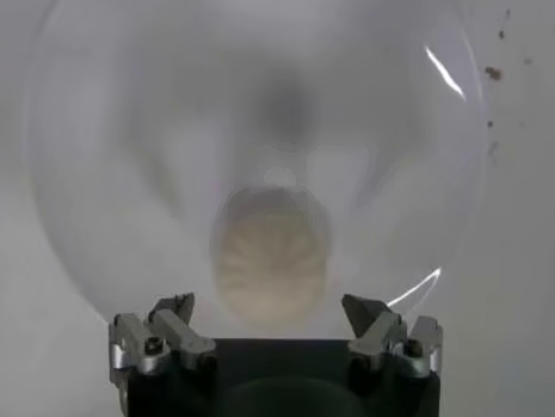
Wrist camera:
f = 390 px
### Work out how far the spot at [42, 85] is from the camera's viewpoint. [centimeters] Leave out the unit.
23.1

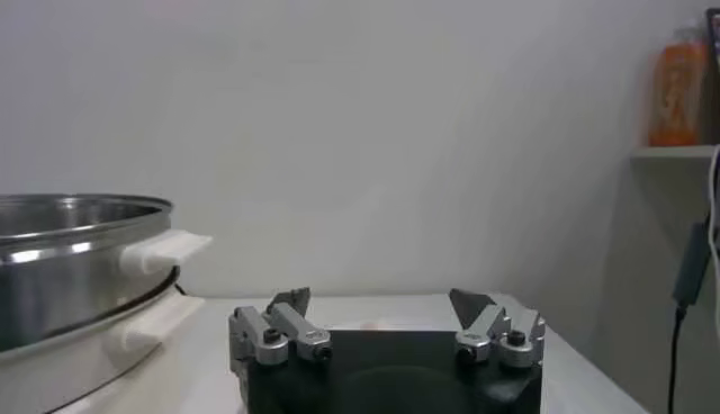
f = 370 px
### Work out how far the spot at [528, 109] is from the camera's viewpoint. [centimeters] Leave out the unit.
67.9

